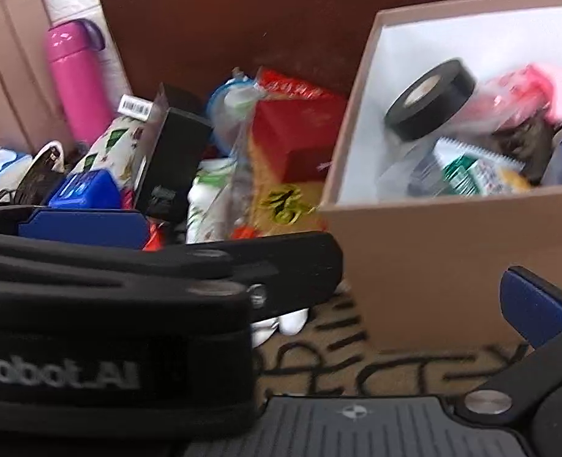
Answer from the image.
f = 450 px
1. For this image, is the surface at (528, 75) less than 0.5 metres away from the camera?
yes
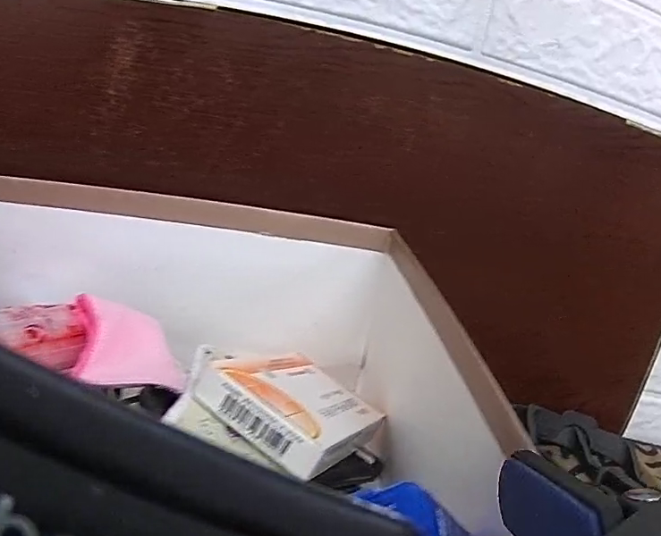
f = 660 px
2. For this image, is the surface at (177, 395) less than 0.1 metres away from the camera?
no
